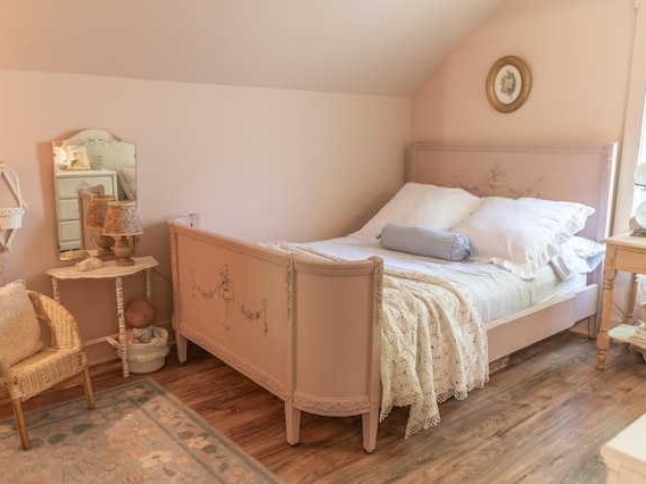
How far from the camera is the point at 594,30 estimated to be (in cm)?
347

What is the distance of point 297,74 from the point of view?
3.65 metres

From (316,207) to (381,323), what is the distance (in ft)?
6.36

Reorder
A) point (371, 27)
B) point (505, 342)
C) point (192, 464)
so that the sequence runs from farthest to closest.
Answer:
point (371, 27) → point (505, 342) → point (192, 464)

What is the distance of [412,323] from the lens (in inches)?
94.2

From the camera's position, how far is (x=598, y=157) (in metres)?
3.45

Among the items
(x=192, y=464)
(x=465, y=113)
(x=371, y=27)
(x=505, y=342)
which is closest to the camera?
(x=192, y=464)

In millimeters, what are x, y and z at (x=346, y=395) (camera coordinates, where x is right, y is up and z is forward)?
(94, -621, 2246)

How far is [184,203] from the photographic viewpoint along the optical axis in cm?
339

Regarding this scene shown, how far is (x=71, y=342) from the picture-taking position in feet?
8.45

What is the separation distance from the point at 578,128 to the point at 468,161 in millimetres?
801

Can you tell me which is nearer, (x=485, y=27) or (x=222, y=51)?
(x=222, y=51)

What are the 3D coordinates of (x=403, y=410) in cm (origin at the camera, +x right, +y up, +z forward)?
(38, -81, 266)

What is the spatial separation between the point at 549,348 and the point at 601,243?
28.6 inches

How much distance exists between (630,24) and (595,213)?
1.14 metres

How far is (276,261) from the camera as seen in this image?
7.57ft

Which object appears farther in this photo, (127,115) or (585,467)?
(127,115)

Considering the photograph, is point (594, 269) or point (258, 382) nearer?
point (258, 382)

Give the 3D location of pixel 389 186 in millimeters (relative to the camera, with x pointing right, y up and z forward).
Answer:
(541, 448, 4522)

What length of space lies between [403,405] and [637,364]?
1734mm

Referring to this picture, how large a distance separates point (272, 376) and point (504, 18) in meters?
2.99

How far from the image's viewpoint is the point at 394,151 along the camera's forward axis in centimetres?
451

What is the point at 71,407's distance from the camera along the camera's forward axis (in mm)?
2667
